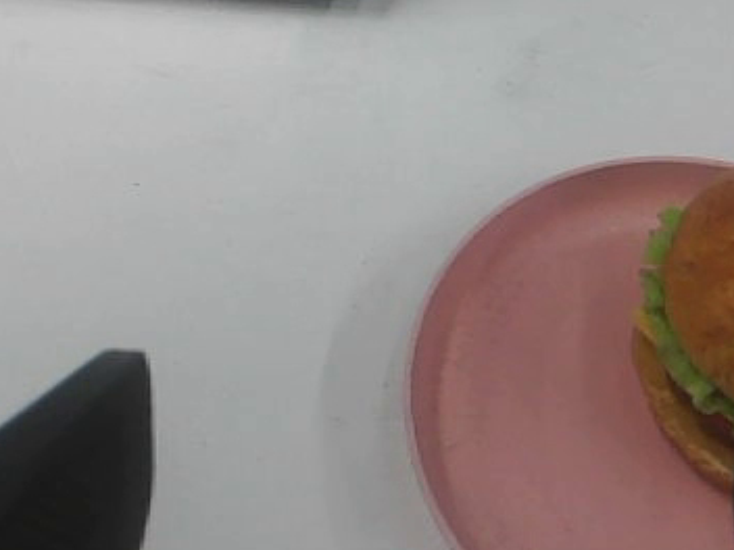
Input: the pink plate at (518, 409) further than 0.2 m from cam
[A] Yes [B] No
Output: A
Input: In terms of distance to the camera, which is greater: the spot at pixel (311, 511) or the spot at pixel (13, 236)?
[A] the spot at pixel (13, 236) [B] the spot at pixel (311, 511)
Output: A
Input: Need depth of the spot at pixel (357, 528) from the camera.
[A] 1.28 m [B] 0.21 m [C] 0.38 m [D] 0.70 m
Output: C
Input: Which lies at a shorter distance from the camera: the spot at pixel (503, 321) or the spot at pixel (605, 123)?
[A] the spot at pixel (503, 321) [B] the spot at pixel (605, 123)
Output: A
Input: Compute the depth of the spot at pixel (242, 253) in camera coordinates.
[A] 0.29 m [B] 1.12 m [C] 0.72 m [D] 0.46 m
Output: D
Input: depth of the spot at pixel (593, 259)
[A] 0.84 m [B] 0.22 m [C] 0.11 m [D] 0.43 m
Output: D
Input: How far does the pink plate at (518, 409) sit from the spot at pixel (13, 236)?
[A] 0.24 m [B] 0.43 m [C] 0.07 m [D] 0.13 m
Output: A
